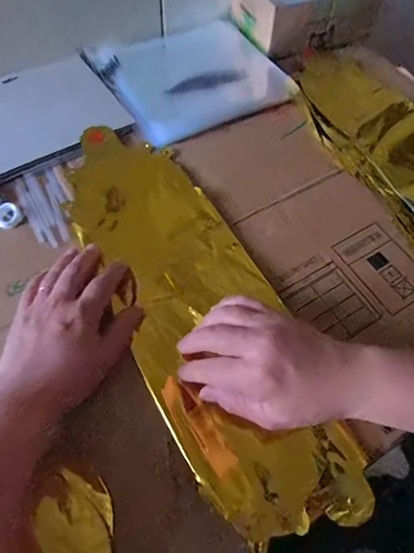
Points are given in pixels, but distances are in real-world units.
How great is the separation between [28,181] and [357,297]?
1.223ft

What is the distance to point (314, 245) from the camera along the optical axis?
38.5 centimetres

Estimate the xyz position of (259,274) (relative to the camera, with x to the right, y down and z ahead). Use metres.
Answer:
(0.051, -0.002, 0.356)

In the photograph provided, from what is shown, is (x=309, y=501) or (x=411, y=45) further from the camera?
(x=411, y=45)

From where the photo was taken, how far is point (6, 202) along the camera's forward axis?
390 millimetres

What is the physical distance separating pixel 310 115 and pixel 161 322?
0.335 m

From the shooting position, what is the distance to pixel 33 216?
391mm

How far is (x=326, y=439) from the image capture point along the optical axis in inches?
11.88

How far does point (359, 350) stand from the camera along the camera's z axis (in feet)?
0.890

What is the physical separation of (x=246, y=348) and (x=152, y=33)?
534mm

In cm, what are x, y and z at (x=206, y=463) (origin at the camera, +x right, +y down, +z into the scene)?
(0.0, 14.7, 29.0)

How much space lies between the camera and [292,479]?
0.289 metres

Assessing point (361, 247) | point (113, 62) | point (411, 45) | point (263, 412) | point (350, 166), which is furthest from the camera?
point (411, 45)

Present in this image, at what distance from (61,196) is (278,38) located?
0.373m

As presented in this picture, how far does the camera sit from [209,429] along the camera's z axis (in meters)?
0.303

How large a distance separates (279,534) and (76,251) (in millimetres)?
292

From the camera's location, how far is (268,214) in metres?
0.402

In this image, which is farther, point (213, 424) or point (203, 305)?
point (203, 305)

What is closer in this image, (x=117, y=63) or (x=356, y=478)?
(x=356, y=478)

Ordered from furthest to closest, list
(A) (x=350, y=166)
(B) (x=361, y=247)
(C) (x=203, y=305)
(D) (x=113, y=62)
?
(D) (x=113, y=62) > (A) (x=350, y=166) > (B) (x=361, y=247) > (C) (x=203, y=305)

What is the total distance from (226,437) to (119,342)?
11.7 cm

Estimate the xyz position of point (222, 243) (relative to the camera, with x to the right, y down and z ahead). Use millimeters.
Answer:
(15, -33, 370)

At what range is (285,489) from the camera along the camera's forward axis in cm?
28.5
